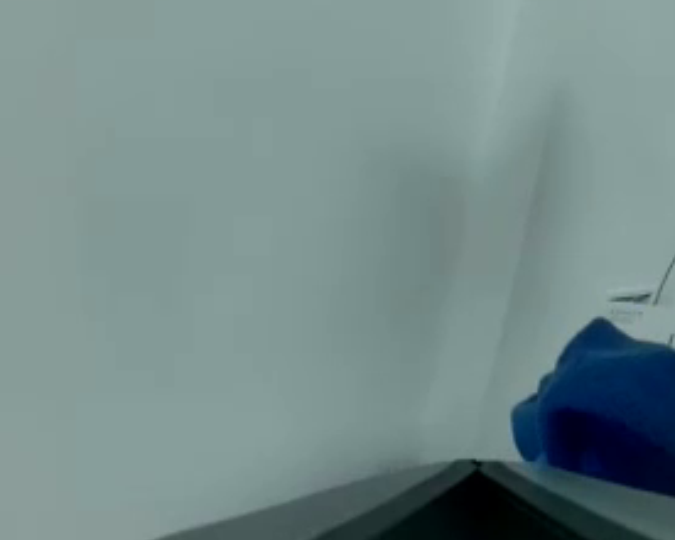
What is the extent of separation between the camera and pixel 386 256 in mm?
519

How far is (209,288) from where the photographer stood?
0.435m

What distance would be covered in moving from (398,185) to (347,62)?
168 mm

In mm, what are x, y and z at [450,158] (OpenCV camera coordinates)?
(156, -164, 507)

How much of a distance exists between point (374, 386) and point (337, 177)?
327mm

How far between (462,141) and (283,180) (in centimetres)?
26.6

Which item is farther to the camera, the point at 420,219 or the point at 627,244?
the point at 627,244

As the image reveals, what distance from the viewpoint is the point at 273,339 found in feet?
1.602

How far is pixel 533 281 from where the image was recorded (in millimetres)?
532

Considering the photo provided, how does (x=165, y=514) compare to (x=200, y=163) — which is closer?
(x=200, y=163)

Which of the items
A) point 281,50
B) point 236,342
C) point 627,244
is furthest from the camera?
point 627,244

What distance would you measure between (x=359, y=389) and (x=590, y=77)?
61.3 cm

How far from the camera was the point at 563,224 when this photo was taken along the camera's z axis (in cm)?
52.2

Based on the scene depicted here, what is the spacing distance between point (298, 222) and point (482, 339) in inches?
12.78

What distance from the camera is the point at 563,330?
602 mm

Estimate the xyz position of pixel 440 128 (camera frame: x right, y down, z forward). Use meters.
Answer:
(0.134, -0.199, 0.484)

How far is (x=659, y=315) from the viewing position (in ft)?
2.156

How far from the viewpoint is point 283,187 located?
0.431 m

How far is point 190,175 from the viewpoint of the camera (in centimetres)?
38.9

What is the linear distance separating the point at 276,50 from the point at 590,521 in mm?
445

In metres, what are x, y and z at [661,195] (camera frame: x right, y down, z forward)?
(0.710, -0.182, 0.609)

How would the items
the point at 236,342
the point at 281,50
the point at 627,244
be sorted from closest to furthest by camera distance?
1. the point at 281,50
2. the point at 236,342
3. the point at 627,244

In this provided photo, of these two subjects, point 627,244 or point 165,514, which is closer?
point 165,514
